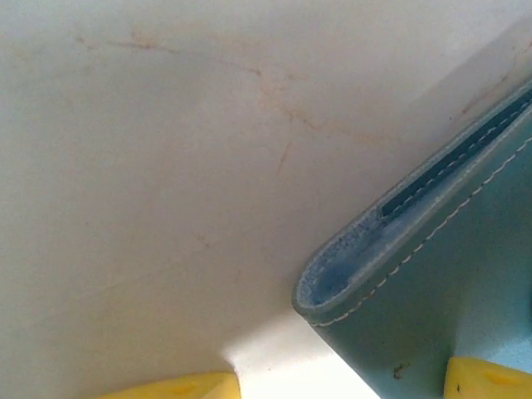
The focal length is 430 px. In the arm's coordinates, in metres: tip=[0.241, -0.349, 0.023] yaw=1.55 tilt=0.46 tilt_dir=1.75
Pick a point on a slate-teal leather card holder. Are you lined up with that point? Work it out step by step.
Slate-teal leather card holder: at (517, 215)
Where the gripper would land: (322, 361)
Error right in the image ≈ 0.034 m
Error up in the image ≈ 0.037 m
Image right, in the arm's axes = (cos(yaw), sin(yaw)) = (cos(1.55), sin(1.55)) = (0.021, 1.000)
Image up, in the arm's axes = (-sin(yaw), cos(yaw)) = (-1.000, 0.021)
Move = error right × image right + error up × image up = 0.034 × (0.021, 1.000) + 0.037 × (-1.000, 0.021) = (-0.036, 0.035) m
Target = tip + move = (0.241, -0.349) + (-0.036, 0.035) = (0.205, -0.314) m
Length of the move = √((-0.036)² + 0.035²) = 0.050 m
Lined up (within 0.02 m)? 0.050 ≥ 0.02, so no
